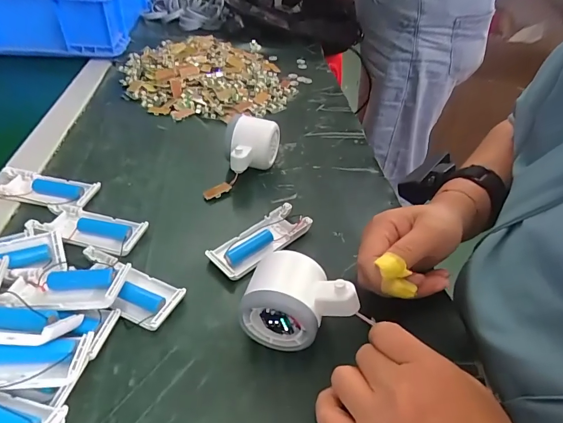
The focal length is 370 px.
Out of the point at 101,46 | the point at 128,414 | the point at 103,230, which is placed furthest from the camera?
the point at 101,46

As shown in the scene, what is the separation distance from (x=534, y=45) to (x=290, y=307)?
85.26 inches

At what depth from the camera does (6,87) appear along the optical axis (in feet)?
2.362

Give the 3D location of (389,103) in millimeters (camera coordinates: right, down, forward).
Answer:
(247, -247, 839)

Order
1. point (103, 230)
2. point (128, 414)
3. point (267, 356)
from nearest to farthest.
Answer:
1. point (128, 414)
2. point (267, 356)
3. point (103, 230)

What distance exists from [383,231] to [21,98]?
782 millimetres

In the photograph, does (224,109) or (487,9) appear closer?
(224,109)

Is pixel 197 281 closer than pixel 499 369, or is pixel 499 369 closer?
pixel 499 369

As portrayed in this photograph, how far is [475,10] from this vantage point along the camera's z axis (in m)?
0.740

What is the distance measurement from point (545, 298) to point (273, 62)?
0.631 metres

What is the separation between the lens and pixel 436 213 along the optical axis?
304 millimetres

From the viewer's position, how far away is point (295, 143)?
508mm

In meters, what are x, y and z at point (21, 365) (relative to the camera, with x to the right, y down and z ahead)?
(-0.169, 0.100, 0.246)

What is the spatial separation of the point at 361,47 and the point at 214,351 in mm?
748

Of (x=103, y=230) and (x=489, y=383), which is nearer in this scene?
(x=489, y=383)

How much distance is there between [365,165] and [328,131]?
0.096 m

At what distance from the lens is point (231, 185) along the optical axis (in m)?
0.424

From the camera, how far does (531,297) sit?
252 millimetres

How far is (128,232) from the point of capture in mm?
356

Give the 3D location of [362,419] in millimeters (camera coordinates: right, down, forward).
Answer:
(46, 118, 209)

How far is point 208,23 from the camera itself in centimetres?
86.7

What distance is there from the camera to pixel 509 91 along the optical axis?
68.33 inches

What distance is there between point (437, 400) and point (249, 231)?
0.740 feet
